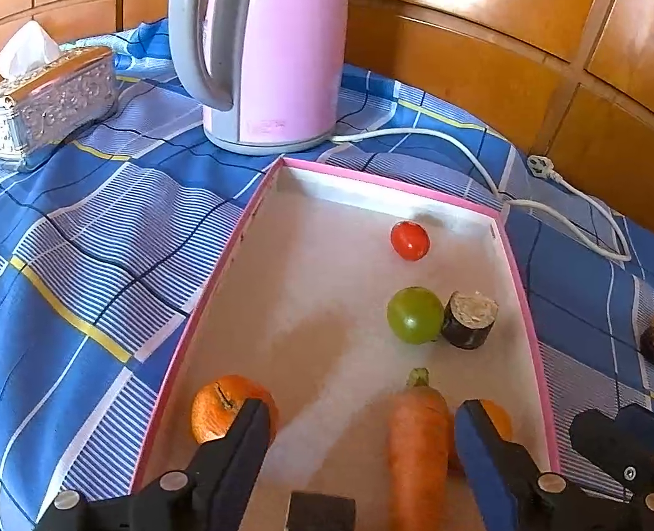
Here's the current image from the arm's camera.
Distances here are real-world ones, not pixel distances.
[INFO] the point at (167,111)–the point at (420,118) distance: 32.2 centimeters
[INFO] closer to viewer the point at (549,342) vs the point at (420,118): The point at (549,342)
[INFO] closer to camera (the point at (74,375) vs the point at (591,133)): The point at (74,375)
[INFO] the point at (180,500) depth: 6.7 centimeters
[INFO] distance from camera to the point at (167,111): 42.1 centimeters
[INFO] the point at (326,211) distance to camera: 30.0 centimeters
